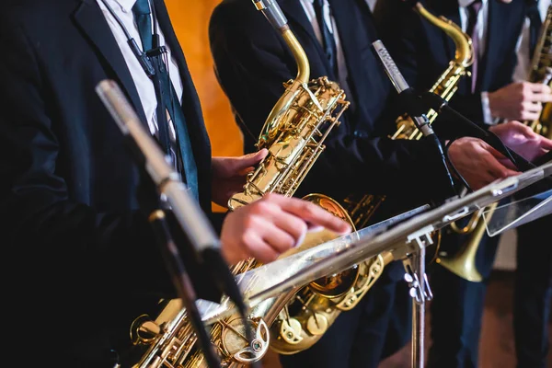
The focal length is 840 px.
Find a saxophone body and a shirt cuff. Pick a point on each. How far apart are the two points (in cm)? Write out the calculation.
Saxophone body: pixel (543, 75), depth ≈ 206.8 cm
Shirt cuff: pixel (487, 110), depth ≈ 194.3 cm
Offset across the image ≈ 19.6 cm
Depth offset = 206.8 - 194.3 = 12.5 cm
Distance = √(offset across the image² + depth offset²) = √(19.6² + 12.5²) = 23.2 cm
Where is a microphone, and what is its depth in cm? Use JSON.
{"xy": [171, 190], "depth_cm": 95.4}
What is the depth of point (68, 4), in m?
1.245
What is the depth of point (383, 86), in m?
1.874
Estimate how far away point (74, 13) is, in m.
1.241
